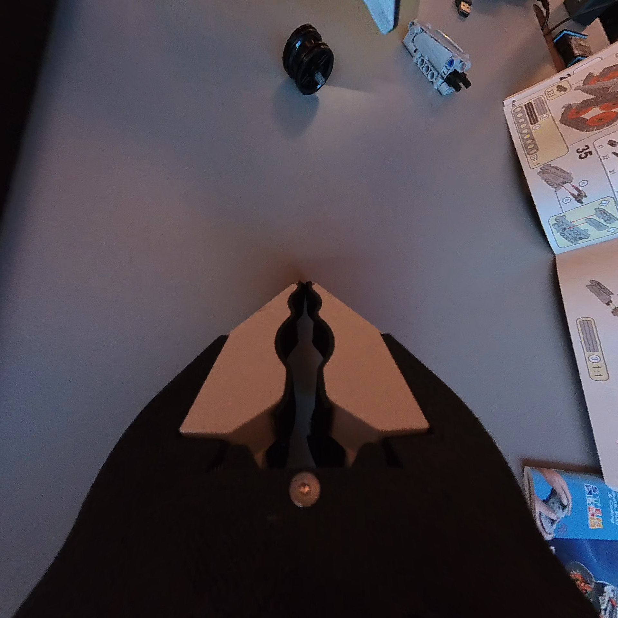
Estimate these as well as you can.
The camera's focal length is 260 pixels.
<question>Distance of the point at [138, 163] from the lens?</question>
<answer>The point at [138, 163] has a depth from the camera of 145 millimeters.</answer>
<question>Estimate depth: the point at [385, 394].</question>
<answer>The estimated depth of the point at [385, 394] from the camera is 74 millimeters.</answer>
<question>Report the depth value at the point at [421, 27].</question>
<answer>The z-distance from the camera to the point at [421, 27] is 234 millimeters.</answer>
<question>depth of the point at [335, 140]</question>
<answer>From the lens, the point at [335, 140] is about 193 millimeters away.</answer>
